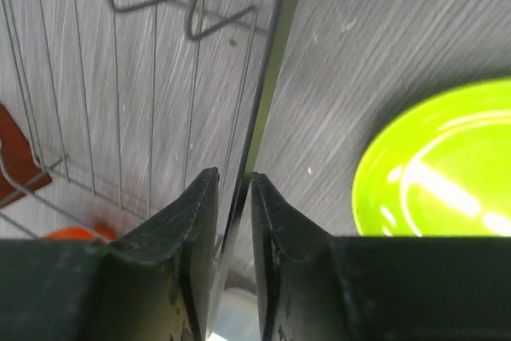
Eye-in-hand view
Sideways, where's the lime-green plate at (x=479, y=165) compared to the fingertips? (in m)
right by 0.126 m

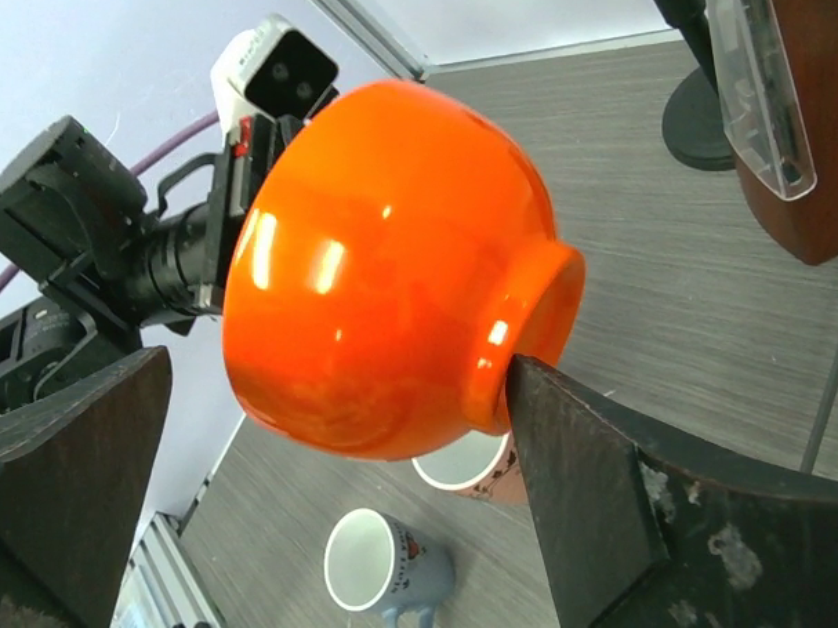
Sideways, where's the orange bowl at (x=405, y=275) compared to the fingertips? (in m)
right by 0.017 m

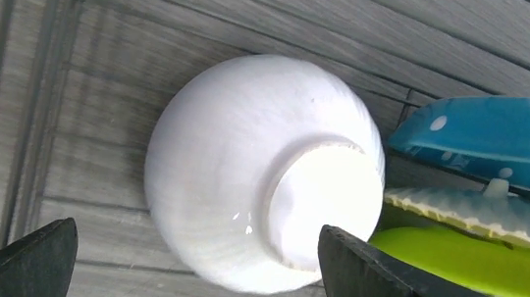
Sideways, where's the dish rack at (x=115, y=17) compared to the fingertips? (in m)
left by 0.040 m

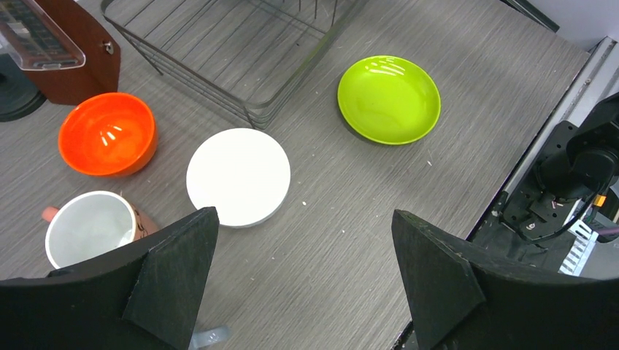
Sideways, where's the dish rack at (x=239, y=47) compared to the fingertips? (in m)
left by 0.106 m

